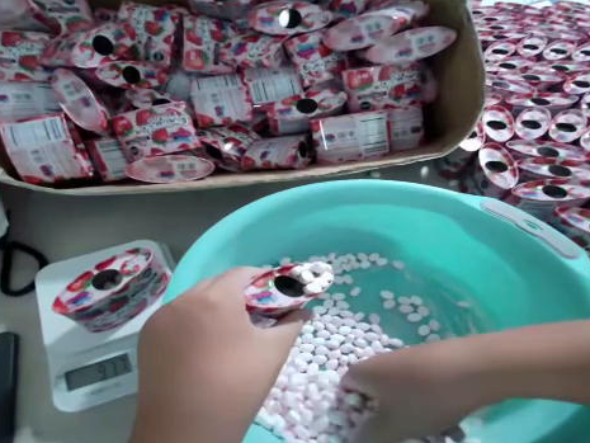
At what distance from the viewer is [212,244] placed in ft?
1.05

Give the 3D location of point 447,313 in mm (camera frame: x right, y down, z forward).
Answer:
(142, 115, 382)

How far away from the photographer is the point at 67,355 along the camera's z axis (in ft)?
1.08

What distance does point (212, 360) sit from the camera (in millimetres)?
205

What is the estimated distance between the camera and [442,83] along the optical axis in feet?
1.58

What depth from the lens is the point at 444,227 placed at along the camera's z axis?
0.36 m

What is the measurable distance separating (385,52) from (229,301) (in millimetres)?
380

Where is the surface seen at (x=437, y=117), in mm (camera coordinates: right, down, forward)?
(173, -169, 506)

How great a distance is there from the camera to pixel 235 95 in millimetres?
469

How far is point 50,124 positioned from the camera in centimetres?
39.9

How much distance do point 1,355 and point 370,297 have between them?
0.35 m

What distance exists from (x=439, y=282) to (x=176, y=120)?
0.35 metres

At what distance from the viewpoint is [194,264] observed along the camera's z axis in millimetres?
308

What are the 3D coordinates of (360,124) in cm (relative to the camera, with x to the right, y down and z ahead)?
(7.0, -14.1, 44.8)

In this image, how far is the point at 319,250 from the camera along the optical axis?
41.9 centimetres
